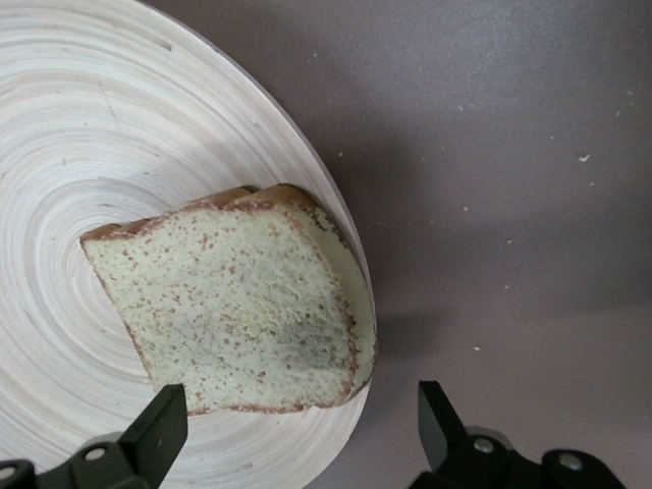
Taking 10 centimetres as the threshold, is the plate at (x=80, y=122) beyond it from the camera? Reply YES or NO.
YES
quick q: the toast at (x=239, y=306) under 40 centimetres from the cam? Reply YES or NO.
YES
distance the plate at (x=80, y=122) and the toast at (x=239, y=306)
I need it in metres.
0.120 metres or so.
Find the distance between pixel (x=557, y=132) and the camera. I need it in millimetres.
Looks like 175 millimetres.
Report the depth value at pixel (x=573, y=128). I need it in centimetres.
The depth is 17.3 centimetres.
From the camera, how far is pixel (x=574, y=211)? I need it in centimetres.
The camera is 18.4 centimetres from pixel (x=574, y=211).
